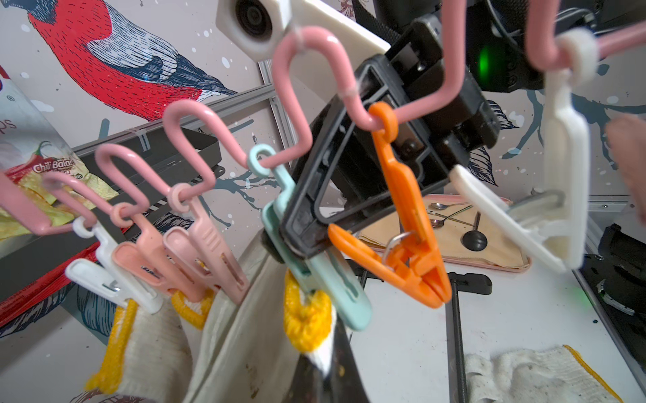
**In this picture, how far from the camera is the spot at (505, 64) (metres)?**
0.160 m

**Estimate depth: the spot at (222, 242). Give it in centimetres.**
12.1 cm

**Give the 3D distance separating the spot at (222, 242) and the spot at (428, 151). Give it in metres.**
0.111 m

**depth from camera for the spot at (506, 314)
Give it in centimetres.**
41.4 cm

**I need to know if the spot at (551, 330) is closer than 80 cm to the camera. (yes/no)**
yes

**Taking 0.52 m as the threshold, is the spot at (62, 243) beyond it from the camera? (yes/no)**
no

